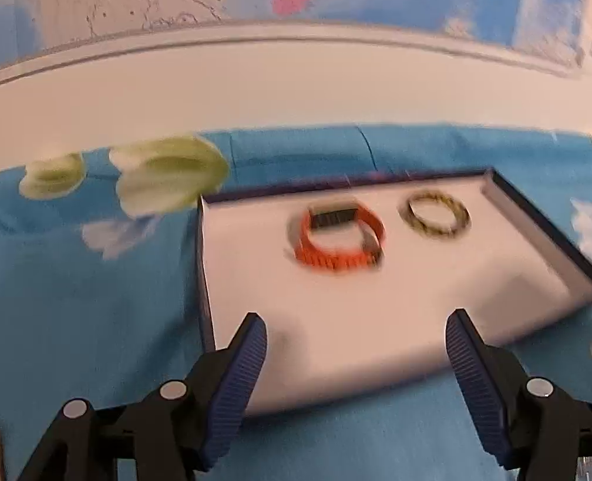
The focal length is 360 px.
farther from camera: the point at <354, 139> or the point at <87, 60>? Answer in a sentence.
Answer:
Of the pair the point at <354, 139> and the point at <87, 60>, the one farther out is the point at <354, 139>.
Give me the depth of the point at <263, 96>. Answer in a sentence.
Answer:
The point at <263, 96> lies at roughly 13.3 inches from the camera.
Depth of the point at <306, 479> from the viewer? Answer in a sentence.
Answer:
The point at <306, 479> appears at a camera distance of 6.0 inches.
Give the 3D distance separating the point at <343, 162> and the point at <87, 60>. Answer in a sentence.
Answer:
Going straight from the point at <343, 162> to the point at <87, 60> covers 11.3 inches.
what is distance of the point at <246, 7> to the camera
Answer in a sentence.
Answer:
In this image, the depth of the point at <246, 7> is roughly 11.0 inches.
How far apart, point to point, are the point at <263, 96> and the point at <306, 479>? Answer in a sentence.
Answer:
Measured in 3D, the distance from the point at <263, 96> to the point at <306, 479> is 12.7 inches.
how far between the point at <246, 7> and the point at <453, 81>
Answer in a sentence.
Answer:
A string stretched from the point at <246, 7> to the point at <453, 81> would measure 9.7 inches.
